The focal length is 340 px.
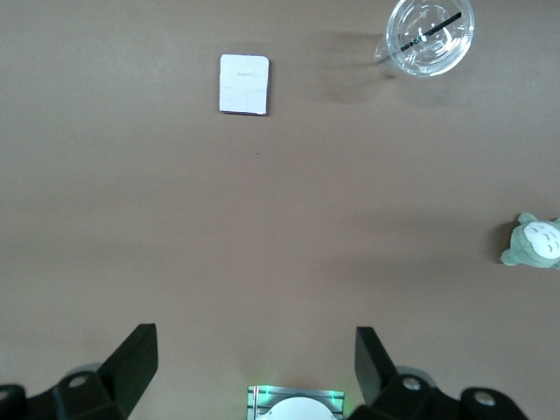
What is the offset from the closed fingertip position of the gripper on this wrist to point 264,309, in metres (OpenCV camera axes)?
(-0.022, 0.124, 0.472)

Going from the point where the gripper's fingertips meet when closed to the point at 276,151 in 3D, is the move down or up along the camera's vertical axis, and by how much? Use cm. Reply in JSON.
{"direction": "up", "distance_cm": 15.9}

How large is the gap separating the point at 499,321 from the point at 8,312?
940mm

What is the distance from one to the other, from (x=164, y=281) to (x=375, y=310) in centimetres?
39.6

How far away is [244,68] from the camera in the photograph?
0.517 meters

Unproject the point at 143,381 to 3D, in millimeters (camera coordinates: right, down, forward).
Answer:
(-56, 69, 136)

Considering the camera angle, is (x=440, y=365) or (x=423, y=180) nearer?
(x=423, y=180)

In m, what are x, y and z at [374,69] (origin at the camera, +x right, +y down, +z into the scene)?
(0.143, -0.221, 0.526)

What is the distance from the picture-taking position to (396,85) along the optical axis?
1.739ft

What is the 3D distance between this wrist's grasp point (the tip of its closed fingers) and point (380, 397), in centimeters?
7.5

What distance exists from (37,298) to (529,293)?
0.923 m

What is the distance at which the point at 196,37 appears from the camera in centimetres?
52.3

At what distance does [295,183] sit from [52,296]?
1.687 feet

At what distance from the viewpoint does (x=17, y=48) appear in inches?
21.07

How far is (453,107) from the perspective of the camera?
0.535 meters

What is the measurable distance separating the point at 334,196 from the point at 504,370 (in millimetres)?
483

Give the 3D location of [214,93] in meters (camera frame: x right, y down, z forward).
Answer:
(-0.108, -0.190, 0.543)

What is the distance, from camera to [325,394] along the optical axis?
67.9 cm

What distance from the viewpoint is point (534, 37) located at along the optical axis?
1.662 ft

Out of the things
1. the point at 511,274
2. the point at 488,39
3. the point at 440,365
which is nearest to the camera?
the point at 488,39

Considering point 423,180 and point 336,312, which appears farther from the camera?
point 336,312

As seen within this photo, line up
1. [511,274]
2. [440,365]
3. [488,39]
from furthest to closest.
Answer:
[440,365]
[511,274]
[488,39]

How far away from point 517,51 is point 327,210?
0.378m

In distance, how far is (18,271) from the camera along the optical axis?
63.3 cm

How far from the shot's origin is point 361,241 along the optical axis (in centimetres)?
59.6

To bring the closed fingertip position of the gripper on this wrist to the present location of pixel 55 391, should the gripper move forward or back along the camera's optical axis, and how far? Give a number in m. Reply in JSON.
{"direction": "back", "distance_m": 0.062}
